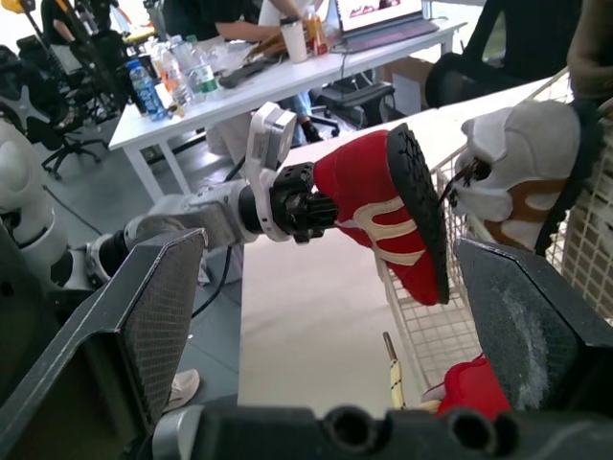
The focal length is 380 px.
Find the true width of the small red shoe seen at (377, 181). Round it.
Answer: 6 centimeters.
What's the depth to the small red shoe seen at (377, 181)? Round it.
Answer: 23 centimeters.
distance from camera to the sole seen at (412, 179)? Round it.
Answer: 23 centimeters.
I want to know how far the small red shoe seen at (377, 181) is from the sole seen at (412, 179). Round it.
Answer: 2 centimeters.
